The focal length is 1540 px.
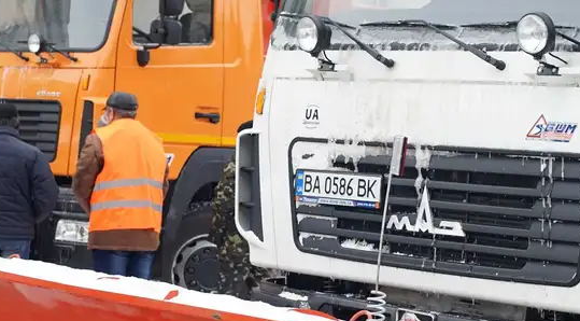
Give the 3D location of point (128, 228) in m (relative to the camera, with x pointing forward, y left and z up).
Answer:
(9.56, 1.00, -0.42)

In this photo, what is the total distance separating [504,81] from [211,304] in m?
1.38

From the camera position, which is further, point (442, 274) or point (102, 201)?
point (102, 201)

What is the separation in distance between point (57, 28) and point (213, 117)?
126cm

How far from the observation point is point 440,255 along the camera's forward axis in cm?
532

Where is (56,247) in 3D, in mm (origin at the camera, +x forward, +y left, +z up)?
(10629, 1612, -599)

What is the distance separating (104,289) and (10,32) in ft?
21.8

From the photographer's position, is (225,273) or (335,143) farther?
(225,273)

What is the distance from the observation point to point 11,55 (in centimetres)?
1102

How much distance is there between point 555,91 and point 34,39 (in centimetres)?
639

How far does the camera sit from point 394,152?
5.30m

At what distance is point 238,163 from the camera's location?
245 inches

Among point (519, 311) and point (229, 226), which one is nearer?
point (519, 311)

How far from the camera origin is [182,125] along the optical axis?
1080 centimetres

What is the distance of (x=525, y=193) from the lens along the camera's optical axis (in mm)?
5093

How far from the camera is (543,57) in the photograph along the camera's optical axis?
502cm

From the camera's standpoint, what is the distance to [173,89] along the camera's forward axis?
1075 cm

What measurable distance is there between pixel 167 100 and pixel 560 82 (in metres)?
5.96

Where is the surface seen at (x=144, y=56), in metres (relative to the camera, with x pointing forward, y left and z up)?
(10.58, 1.00, 0.71)

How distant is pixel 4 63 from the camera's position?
1106 centimetres

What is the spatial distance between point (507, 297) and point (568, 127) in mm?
611
